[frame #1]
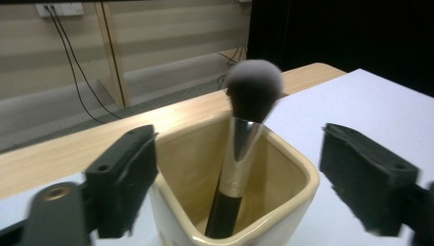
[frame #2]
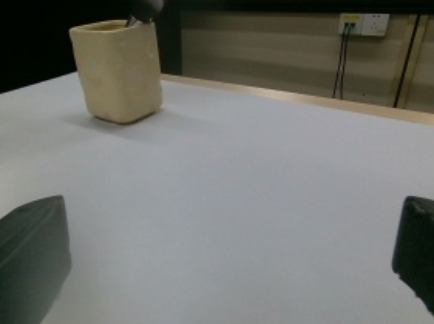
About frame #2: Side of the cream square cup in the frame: left.
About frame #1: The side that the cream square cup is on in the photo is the right.
